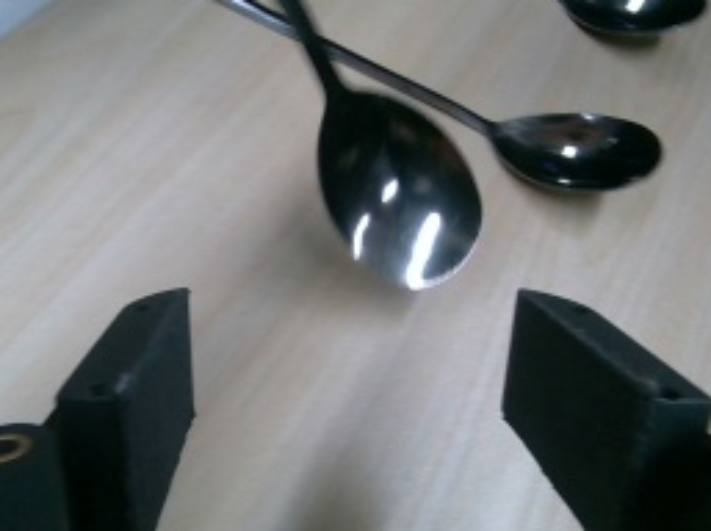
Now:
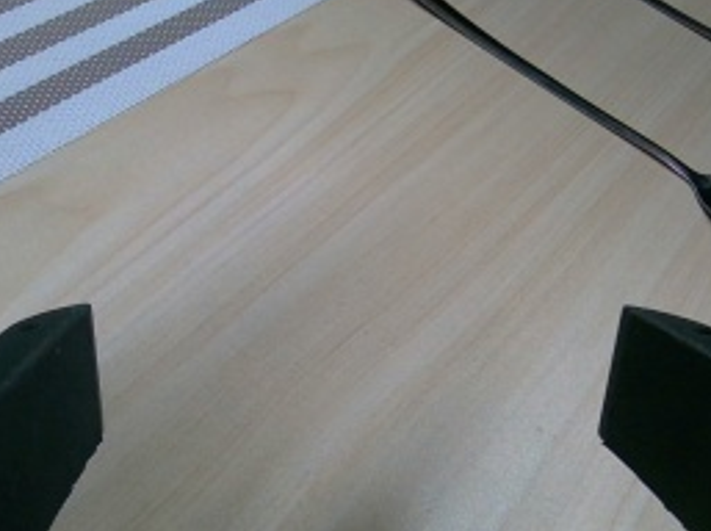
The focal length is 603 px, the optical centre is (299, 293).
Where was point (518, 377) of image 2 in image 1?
[298, 392]
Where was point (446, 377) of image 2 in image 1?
[215, 410]
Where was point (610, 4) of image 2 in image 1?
out of view
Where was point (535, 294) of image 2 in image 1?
[315, 293]
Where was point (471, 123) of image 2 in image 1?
[241, 108]
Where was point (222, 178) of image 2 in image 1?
out of view
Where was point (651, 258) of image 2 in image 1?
hidden
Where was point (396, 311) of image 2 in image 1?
hidden
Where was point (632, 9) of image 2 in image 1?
out of view
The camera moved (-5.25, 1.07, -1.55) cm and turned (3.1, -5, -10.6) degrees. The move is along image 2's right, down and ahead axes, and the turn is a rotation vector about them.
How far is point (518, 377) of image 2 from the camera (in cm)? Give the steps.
Same point in image 1: (298, 392)
Lens distortion: small
Without the rotation = (298, 392) rotated by (-3.1, 5, 10.6) degrees = (329, 429)
Disparity in x = 329 − 518 = -189 px
Pixels from centre = 329 − 299 = 30 px
Depth = (focal length × move right − pixels from centre × move ahead) ÷ disparity = (603 × (-5.25) − 30 × (-1.55)) ÷ (-189) = (-3165.75 − (-46.5)) ÷ (-189) = -3119.25 ÷ (-189) = 16.5 cm
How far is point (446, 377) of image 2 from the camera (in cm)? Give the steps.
Same point in image 1: (215, 410)
Lens distortion: small
Without the rotation = (215, 410) rotated by (-3.1, 5, 10.6) degrees = (244, 430)
Disparity in x = 244 − 446 = -202 px
Pixels from centre = 244 − 299 = -55 px
Depth = (focal length × move right − pixels from centre × move ahead) ÷ disparity = (603 × (-5.25) − (-55) × (-1.55)) ÷ (-202) = (-3165.75 − 85.25) ÷ (-202) = -3251 ÷ (-202) = 16.1 cm
